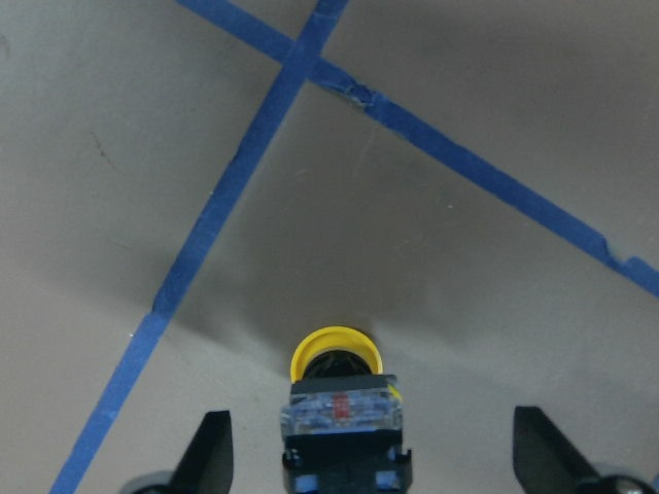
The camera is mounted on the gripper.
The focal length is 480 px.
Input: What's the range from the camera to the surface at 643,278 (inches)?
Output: 8.1 in
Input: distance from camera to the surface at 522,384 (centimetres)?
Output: 21.1 cm
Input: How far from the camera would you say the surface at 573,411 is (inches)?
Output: 8.4 in
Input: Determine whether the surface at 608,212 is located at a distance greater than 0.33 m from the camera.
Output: nope
